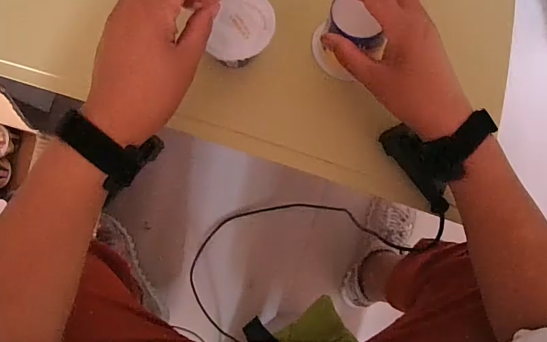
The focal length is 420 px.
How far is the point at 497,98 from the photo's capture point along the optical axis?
412 millimetres

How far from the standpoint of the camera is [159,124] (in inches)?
11.13

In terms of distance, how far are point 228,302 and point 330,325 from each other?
33.4 cm

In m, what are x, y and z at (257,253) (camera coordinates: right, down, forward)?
(-0.032, 0.164, 0.815)

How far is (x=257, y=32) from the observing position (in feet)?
1.123

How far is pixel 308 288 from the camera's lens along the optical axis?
823 millimetres

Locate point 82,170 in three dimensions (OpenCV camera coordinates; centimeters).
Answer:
(-12.5, -0.1, 25.4)

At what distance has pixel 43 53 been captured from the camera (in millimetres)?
388

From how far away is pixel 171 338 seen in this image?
42.0 cm

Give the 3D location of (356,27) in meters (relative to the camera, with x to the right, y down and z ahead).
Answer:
(0.069, -0.117, 0.325)

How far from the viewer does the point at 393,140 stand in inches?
14.43

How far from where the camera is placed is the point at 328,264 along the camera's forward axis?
831 millimetres

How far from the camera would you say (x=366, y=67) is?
0.318 metres
